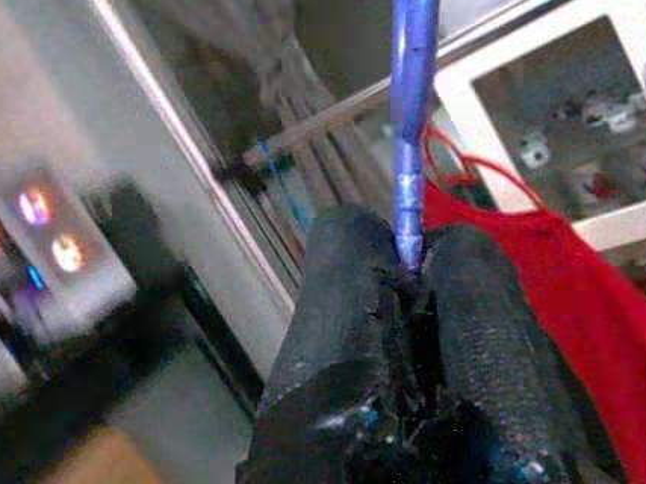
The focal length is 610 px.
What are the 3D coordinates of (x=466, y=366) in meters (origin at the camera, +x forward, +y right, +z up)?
(0.064, 0.015, -0.013)

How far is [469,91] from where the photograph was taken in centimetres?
96.8

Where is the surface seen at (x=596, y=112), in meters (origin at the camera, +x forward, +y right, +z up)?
(0.957, 0.450, 0.212)

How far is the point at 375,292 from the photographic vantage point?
7.3cm

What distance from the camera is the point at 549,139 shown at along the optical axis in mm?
1003

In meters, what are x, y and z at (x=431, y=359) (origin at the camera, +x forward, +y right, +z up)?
(0.071, 0.013, -0.013)

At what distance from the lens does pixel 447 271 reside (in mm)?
77

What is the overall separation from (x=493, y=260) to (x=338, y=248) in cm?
2.1

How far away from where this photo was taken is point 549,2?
2.778ft

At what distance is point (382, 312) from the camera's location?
7.0 centimetres

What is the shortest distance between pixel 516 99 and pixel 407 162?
3.105 ft

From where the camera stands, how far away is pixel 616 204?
3.343 ft

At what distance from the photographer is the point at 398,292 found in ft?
0.25

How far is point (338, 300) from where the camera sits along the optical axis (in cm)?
7.2
